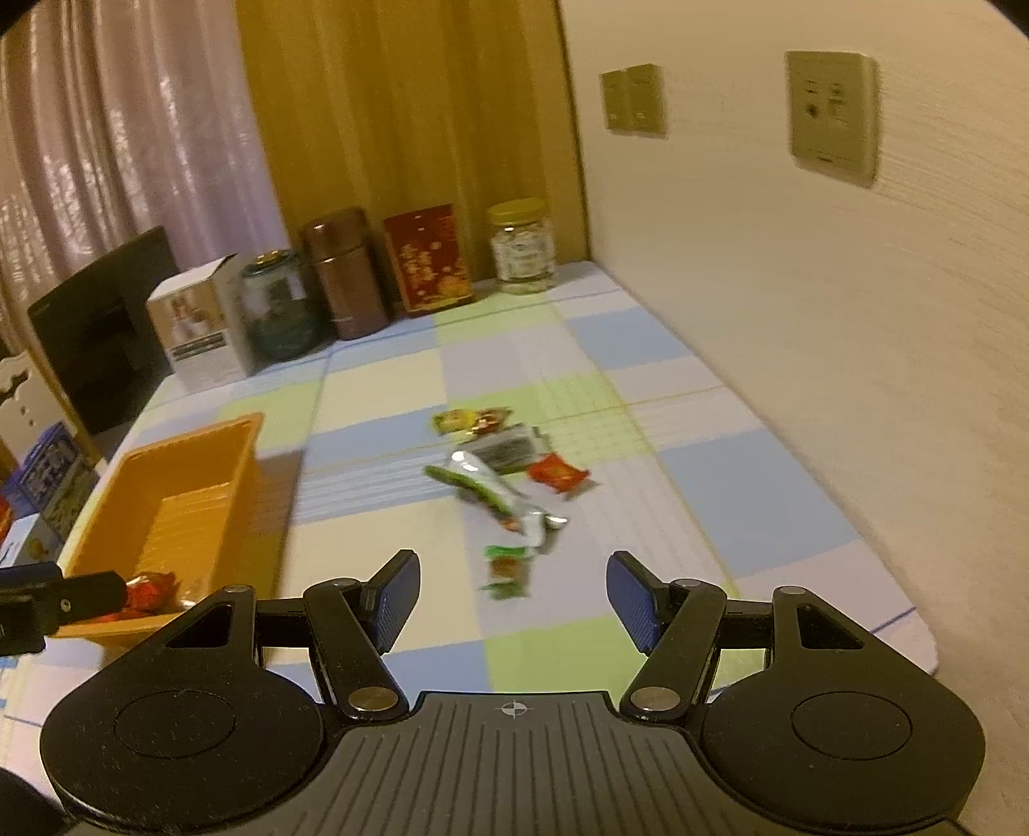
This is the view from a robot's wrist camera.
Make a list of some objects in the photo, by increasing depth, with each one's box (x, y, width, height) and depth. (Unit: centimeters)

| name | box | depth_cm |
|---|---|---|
| red candy | [125, 572, 52, 41] | 32.9 |
| red candy | [526, 453, 64, 40] | 39.9 |
| gray wrapped snack | [459, 423, 89, 50] | 42.3 |
| wall outlet | [624, 64, 42, 72] | 42.8 |
| orange plastic bin | [57, 413, 217, 234] | 46.1 |
| wall outlet | [600, 70, 35, 61] | 51.2 |
| white cardboard box | [147, 255, 108, 137] | 59.9 |
| brown metal thermos | [301, 207, 89, 133] | 63.7 |
| glass jar | [241, 250, 79, 111] | 66.2 |
| glass jar | [488, 197, 68, 97] | 68.3 |
| red gold box | [383, 204, 91, 110] | 68.9 |

